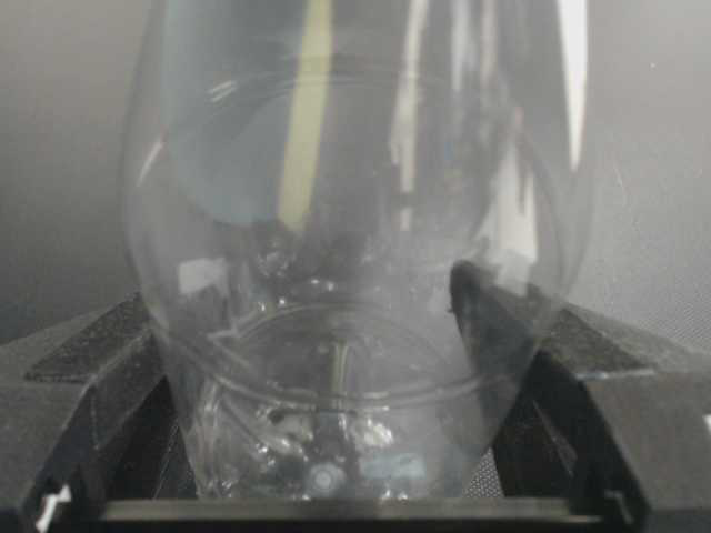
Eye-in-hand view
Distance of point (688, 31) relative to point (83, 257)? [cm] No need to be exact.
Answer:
21 cm
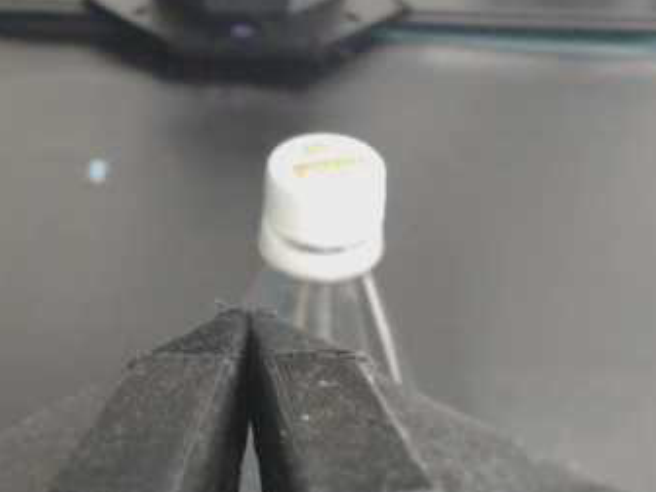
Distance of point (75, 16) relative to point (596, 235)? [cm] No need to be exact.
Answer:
35 cm
